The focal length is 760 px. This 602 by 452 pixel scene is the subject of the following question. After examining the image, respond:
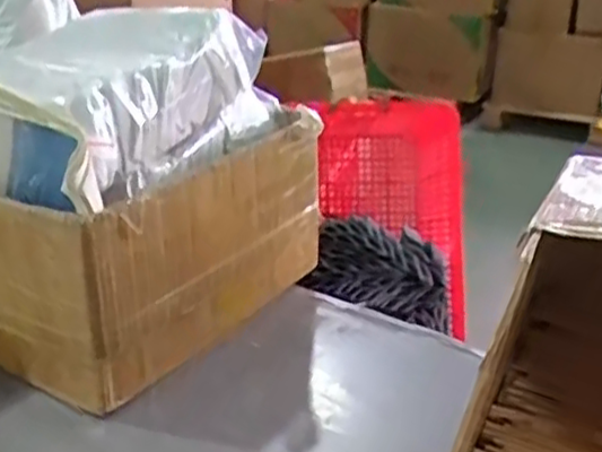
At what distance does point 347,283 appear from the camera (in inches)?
66.60

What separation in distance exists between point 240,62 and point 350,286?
2.861 ft

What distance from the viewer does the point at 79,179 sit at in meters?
0.653

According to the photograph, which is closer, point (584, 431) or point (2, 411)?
point (584, 431)

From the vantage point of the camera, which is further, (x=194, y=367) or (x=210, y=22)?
(x=210, y=22)

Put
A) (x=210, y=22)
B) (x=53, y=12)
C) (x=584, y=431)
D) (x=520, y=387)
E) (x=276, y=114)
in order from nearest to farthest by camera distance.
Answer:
(x=584, y=431) < (x=520, y=387) < (x=210, y=22) < (x=276, y=114) < (x=53, y=12)

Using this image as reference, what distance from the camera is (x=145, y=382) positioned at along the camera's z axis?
77.4cm

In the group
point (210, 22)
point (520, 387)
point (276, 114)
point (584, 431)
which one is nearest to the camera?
point (584, 431)

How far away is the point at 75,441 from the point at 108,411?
0.043m

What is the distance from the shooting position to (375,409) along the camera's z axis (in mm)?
793

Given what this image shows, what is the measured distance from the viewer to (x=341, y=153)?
1.931m

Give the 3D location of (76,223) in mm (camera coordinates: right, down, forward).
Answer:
(-197, -2, 662)

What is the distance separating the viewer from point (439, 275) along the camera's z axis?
1665 mm

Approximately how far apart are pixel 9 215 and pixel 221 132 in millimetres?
280

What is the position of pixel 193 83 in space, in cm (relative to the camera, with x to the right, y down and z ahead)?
(-11.7, -15.5, 82.7)

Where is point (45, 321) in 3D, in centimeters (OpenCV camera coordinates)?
(-24.3, 9.1, 71.6)

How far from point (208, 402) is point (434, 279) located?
1004 mm

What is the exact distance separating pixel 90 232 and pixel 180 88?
21.1 cm

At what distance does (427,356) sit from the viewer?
0.844 meters

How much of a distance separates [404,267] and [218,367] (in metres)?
0.959

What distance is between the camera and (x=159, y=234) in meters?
0.740

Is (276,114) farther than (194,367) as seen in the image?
Yes

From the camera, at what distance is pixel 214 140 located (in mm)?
875
